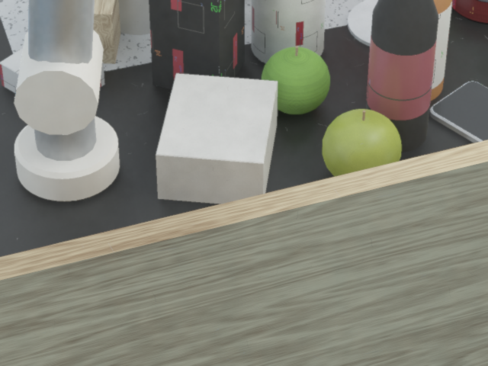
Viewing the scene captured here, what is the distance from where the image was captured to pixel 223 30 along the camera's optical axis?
151.8 centimetres

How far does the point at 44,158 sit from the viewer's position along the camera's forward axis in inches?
56.87

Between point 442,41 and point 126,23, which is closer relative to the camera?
point 442,41

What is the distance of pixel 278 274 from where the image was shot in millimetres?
1074

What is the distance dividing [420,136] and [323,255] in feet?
1.479

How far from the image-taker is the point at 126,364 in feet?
3.542

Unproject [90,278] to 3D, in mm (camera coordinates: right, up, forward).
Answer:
(-98, -61, 1015)

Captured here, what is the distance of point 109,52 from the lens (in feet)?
5.243

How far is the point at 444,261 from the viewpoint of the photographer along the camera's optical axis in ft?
3.693

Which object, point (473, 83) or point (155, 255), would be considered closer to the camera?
point (155, 255)

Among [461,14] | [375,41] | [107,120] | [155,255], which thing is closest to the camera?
[155,255]

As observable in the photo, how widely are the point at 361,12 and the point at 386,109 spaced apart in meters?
0.222

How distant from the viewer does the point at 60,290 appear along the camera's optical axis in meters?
1.013

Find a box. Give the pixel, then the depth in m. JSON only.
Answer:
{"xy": [216, 139], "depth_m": 1.436}

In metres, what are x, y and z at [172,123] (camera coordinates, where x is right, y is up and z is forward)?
(-0.065, 0.055, 1.452)

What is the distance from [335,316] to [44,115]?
39.1 centimetres

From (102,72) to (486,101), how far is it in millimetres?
378

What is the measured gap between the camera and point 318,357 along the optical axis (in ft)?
3.759
